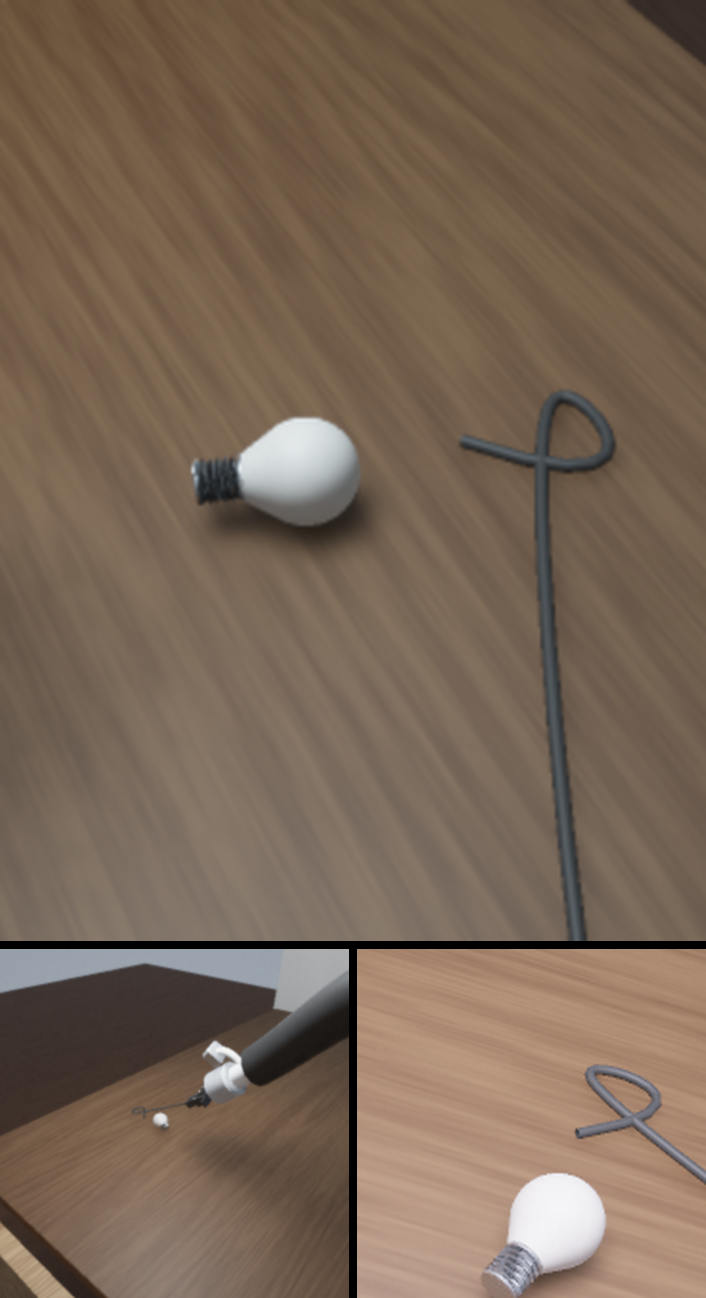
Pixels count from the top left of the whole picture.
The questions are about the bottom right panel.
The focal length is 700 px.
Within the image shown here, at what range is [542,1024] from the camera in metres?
0.38

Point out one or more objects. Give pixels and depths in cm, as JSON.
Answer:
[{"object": "bulb", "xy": [545, 1233], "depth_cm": 25.8}]

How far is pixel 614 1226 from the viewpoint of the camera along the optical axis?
0.30 m

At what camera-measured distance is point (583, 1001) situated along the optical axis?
1.304ft

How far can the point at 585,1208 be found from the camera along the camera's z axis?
26.2 cm
